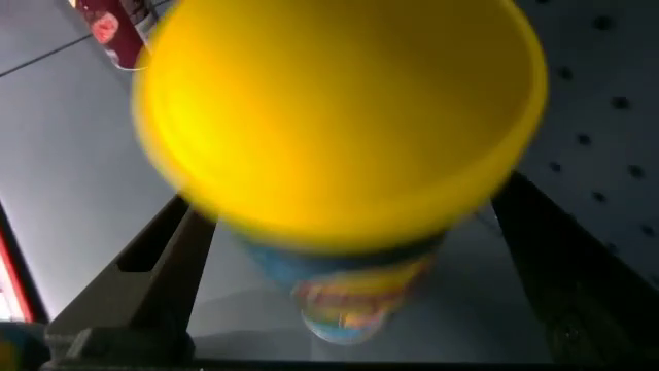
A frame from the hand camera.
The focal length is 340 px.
1. Need depth of the surface at (400, 338) from the camera. Tell me briefly.
22.1 centimetres or so.
2. Need depth of the surface at (101, 134) from the camera. Tell me briefly.
32.7 centimetres or so.
3. Need depth of the surface at (289, 351) from the camera. Tell me briefly.
21.9 centimetres or so.
4. Need depth of the surface at (248, 195) from the camera. Tell me briefly.
5.2 centimetres or so.
5. Need depth of the surface at (491, 267) from the camera. Tell me briefly.
24.2 centimetres or so.
